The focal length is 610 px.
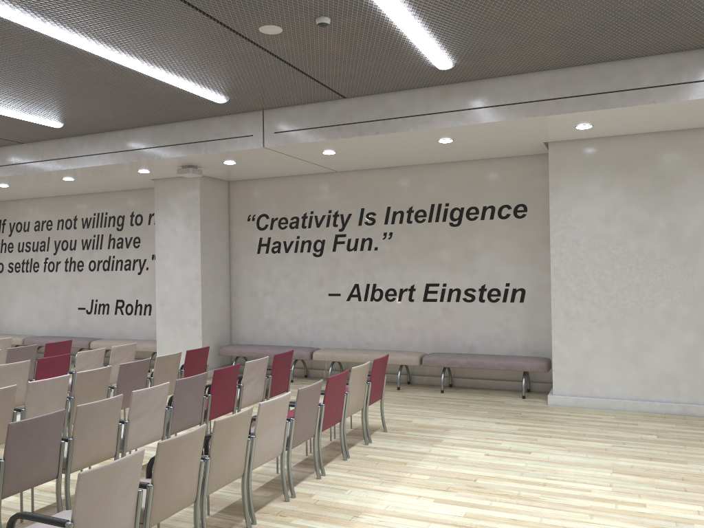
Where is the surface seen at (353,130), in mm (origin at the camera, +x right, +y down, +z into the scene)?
(13, -1680, 7629)

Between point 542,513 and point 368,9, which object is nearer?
point 542,513

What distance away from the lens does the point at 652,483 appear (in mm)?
5162

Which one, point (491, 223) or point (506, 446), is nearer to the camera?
point (506, 446)

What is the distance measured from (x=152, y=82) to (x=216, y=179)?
4041 mm

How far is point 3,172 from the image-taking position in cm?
1023

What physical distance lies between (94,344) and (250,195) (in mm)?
4295

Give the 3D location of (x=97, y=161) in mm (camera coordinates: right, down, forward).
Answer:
(-3902, -1577, 9364)

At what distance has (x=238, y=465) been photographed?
14.1 ft

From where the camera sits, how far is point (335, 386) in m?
5.61

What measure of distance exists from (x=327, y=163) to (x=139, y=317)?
5370 mm

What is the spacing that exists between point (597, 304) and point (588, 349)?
606mm

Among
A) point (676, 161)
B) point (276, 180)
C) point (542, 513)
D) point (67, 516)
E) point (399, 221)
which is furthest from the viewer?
point (276, 180)

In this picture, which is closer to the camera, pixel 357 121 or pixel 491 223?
pixel 357 121

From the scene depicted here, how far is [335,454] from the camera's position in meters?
6.10

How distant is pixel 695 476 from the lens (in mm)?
5327

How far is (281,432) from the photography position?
4.81 meters

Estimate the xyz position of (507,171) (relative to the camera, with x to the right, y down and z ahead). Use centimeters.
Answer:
(235, -140, 920)

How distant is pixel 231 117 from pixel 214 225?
2.91 meters

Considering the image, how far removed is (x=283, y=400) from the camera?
15.5ft

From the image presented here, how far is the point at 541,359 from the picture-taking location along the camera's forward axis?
28.2 ft

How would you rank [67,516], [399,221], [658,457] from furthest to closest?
[399,221]
[658,457]
[67,516]

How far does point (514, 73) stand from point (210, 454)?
17.0 feet
